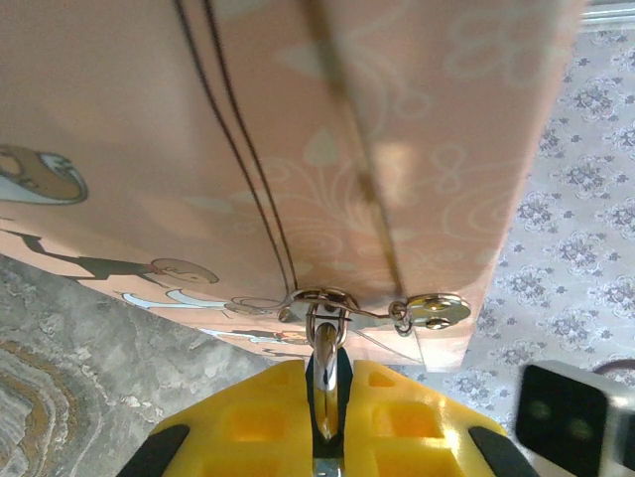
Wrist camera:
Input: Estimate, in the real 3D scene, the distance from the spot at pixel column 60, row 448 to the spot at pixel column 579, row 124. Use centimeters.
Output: It comes to 71.0 cm.
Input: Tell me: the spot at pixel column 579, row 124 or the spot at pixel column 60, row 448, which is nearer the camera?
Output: The spot at pixel column 60, row 448 is nearer.
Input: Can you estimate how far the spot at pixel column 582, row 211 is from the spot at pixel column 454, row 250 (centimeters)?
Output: Roughly 64.8 cm.
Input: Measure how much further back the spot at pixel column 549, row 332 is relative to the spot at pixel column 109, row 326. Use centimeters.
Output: Roughly 46.8 cm farther from the camera.
